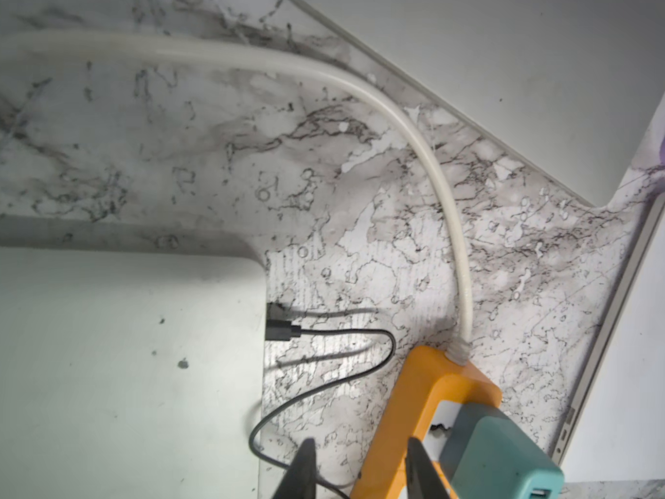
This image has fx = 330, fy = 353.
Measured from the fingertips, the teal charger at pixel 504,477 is 8.8 cm away.
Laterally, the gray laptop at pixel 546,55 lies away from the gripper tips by 9.4 cm right.
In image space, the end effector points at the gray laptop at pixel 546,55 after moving up.
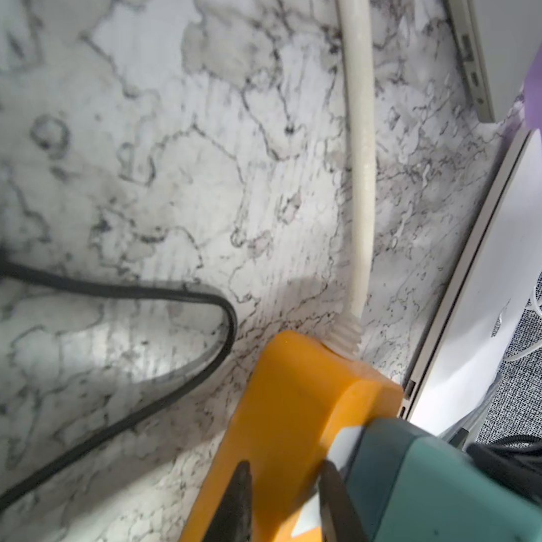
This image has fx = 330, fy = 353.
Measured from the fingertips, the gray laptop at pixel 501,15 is 16.0 cm away.
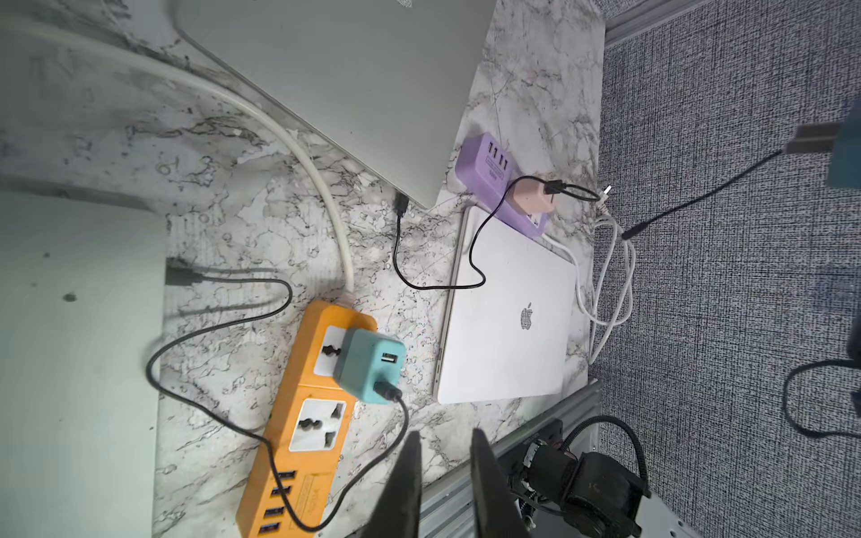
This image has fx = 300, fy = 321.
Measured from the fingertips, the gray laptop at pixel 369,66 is 26.5 cm away.
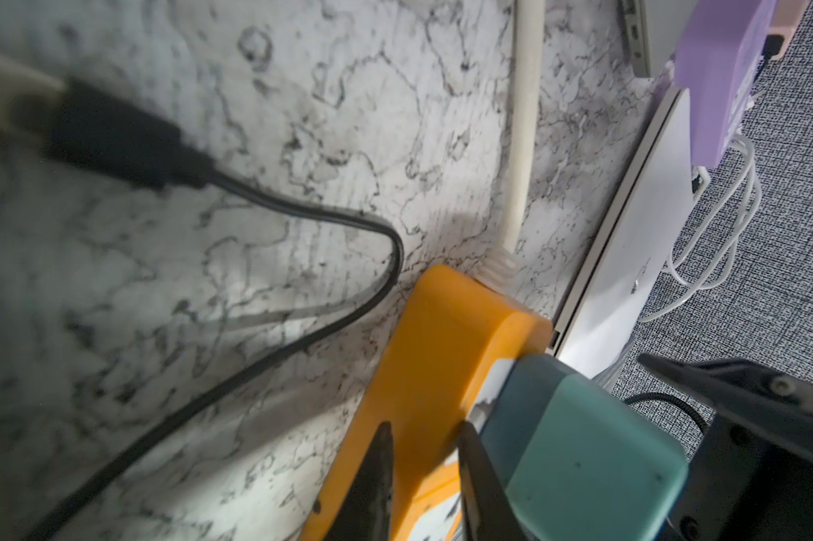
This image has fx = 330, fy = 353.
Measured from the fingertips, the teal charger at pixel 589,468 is 4.7 cm away.
